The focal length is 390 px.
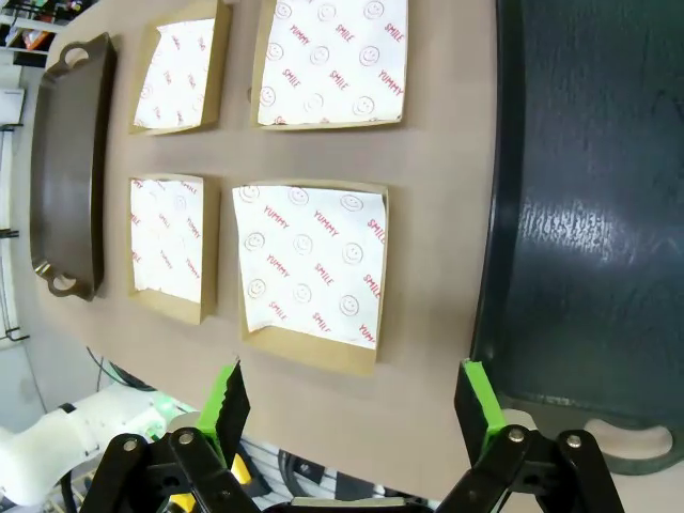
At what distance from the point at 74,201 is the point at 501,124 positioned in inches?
23.21

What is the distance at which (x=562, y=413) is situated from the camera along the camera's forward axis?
249 mm

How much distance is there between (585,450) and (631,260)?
18.9 centimetres

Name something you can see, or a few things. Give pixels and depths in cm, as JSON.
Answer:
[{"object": "boxes", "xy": [311, 268], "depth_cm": 33.2}]

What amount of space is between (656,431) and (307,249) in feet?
1.097

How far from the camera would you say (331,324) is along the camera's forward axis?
1.086ft

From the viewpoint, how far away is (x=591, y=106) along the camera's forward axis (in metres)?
0.214

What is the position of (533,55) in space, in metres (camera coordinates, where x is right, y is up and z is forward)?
(0.136, 0.150, 0.225)

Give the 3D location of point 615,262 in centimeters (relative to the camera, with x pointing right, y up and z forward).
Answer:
(18.7, 0.2, 22.2)

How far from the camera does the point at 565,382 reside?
24.7 cm

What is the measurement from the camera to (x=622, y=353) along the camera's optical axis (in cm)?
22.5

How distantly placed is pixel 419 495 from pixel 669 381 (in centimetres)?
24.3

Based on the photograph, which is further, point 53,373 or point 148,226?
point 53,373

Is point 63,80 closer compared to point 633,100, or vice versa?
point 633,100

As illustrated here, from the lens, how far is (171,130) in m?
0.365

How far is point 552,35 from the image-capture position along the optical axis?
216 millimetres

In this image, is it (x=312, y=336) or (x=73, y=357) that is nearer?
(x=312, y=336)

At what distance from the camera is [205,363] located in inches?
16.12
